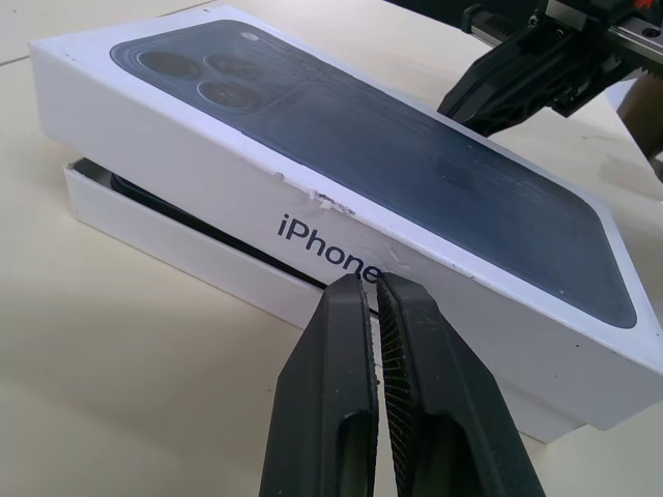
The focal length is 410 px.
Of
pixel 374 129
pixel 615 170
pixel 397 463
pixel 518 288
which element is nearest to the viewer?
pixel 397 463

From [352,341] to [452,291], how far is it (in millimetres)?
38

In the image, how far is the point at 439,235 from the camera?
0.100 m

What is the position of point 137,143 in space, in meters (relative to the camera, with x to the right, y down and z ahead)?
(-0.051, -0.029, 0.107)

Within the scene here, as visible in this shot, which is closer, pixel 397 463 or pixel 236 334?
pixel 397 463

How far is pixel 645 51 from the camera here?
0.149 m

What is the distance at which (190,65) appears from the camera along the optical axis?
4.83 inches

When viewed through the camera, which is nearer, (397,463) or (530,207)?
(397,463)

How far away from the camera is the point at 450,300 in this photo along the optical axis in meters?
0.099

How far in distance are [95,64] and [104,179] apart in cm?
3.4

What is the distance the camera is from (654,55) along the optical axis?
0.485 ft

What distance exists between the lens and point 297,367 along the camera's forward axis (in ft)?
0.220

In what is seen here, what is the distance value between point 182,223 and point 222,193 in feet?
0.073

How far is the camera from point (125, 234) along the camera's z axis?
0.131 metres

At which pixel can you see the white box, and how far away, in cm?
(197, 254), 12.3 cm

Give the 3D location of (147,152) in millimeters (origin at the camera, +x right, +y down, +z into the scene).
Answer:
(-49, -26, 108)

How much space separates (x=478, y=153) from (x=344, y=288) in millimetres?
97

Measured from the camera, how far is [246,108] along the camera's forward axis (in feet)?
0.364
